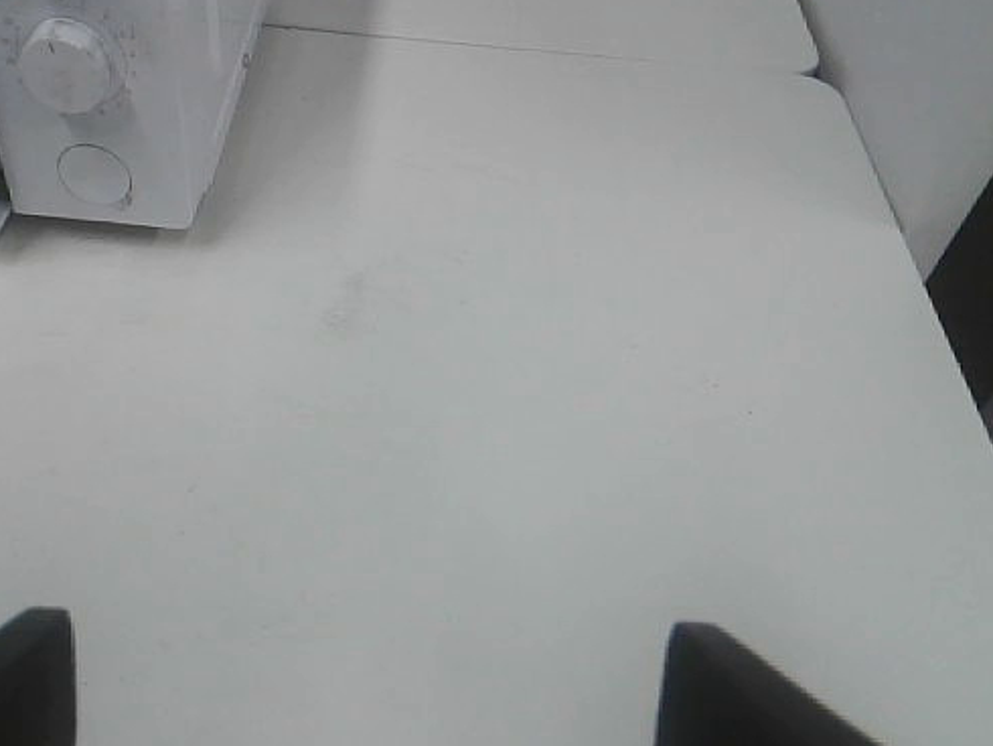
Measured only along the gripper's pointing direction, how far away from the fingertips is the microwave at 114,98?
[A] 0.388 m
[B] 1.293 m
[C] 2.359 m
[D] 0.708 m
[A]
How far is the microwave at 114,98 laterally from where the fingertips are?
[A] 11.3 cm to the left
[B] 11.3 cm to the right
[A]
